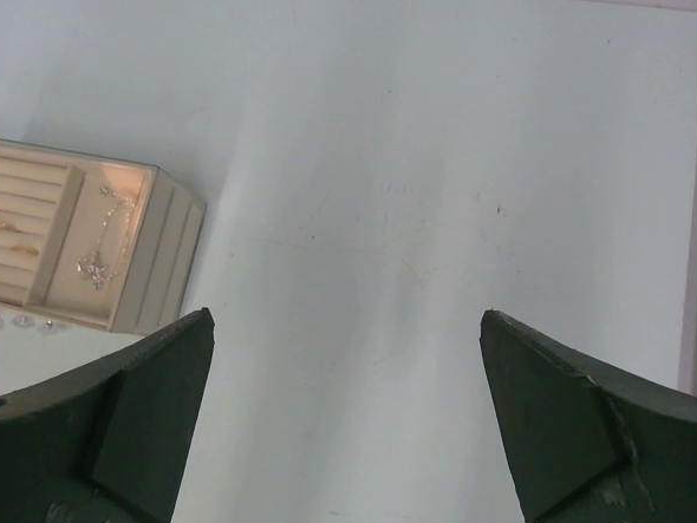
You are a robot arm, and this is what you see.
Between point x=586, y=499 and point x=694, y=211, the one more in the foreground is point x=586, y=499.
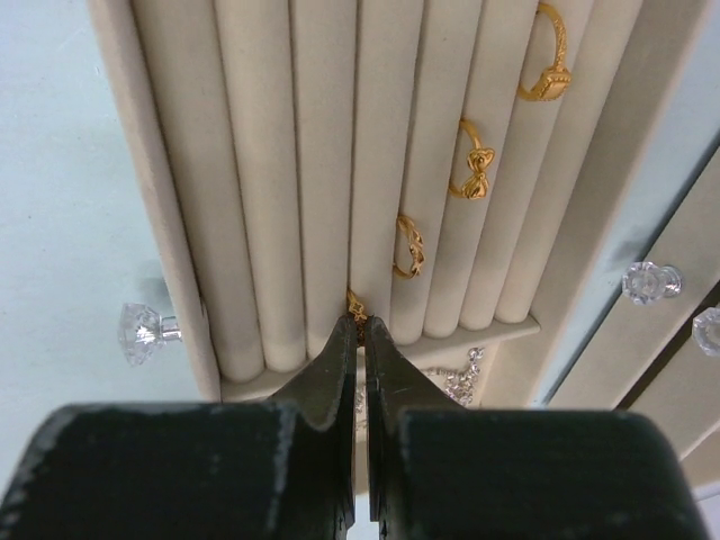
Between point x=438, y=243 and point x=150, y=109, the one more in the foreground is point x=150, y=109.
